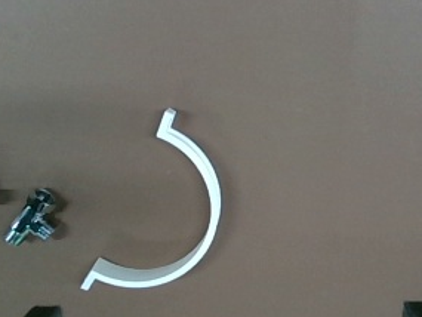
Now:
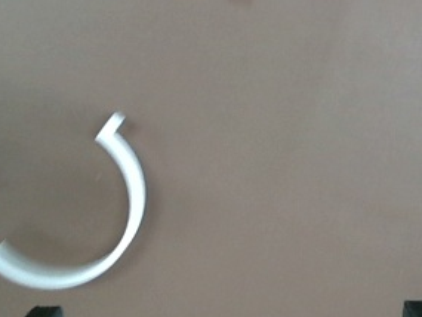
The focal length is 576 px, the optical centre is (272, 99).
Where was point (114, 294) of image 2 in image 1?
[217, 274]
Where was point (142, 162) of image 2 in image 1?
[205, 146]
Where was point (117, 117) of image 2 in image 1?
[169, 112]
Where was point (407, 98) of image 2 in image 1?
out of view
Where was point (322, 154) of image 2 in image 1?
[376, 90]
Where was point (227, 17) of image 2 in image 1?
out of view
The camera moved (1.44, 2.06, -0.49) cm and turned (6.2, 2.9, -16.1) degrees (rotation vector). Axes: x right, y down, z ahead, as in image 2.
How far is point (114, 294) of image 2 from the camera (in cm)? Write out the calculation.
Same point in image 1: (217, 274)
Lens distortion: small
Corrected for the turn = (217, 274) rotated by (-6.2, -2.9, 16.1) degrees = (127, 318)
Disparity in y = 318 - 294 = 24 px
Pixels from centre = 318 - 99 = 219 px
Depth = (focal length * move down - pixels from centre * move ahead) / disparity = (576 * 2.06 - 219 * (-0.49)) / 24 = (1186.56 - (-107.31)) / 24 = 1293.87 / 24 = 53.9 cm
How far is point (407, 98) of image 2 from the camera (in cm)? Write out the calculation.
Same point in image 1: out of view, so can't triangulate
Depth by eye: about 54.8 cm
